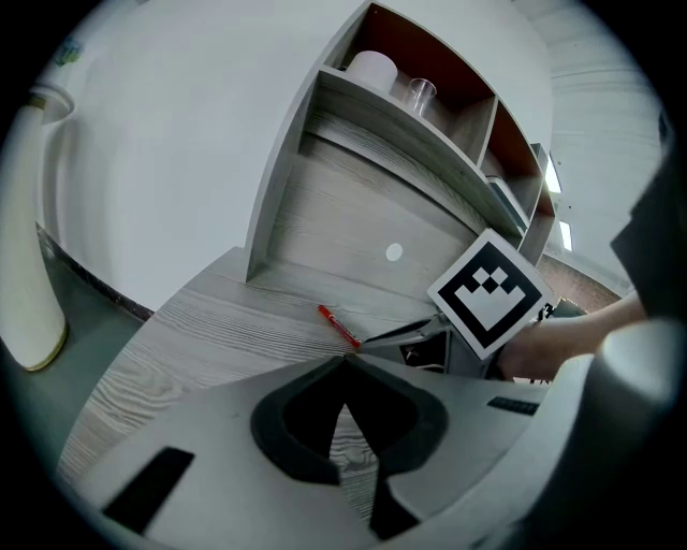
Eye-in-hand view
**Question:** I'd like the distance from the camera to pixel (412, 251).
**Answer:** Around 0.422 metres.

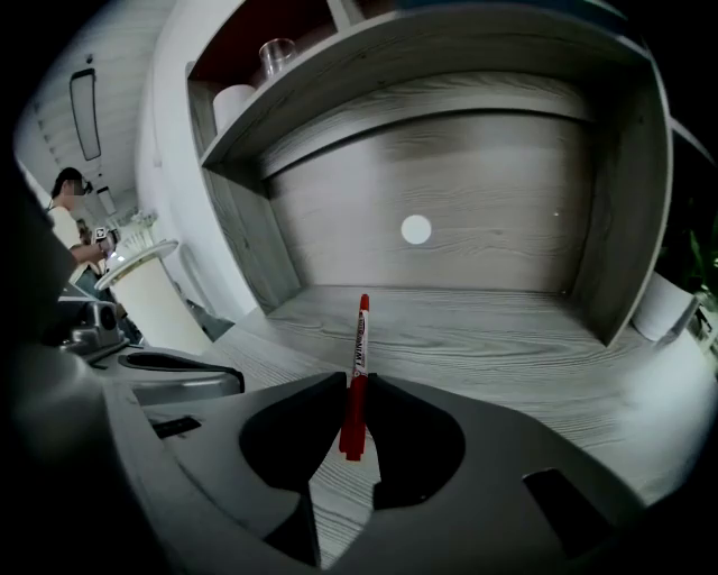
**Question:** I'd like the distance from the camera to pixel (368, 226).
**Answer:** Around 0.293 metres.

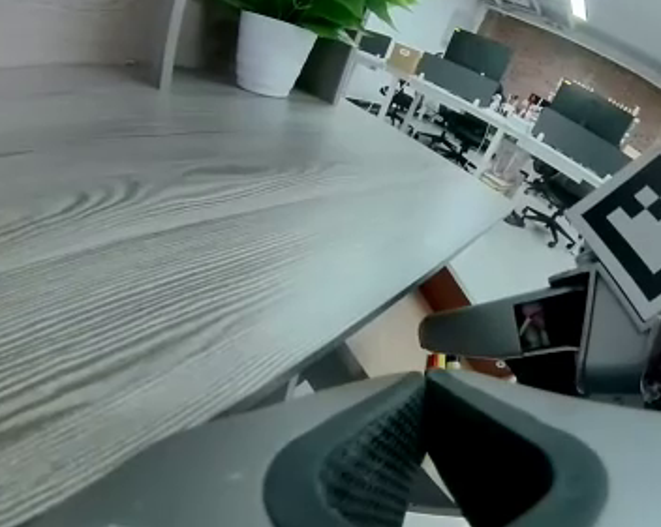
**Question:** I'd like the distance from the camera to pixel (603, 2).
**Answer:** Around 1.464 metres.

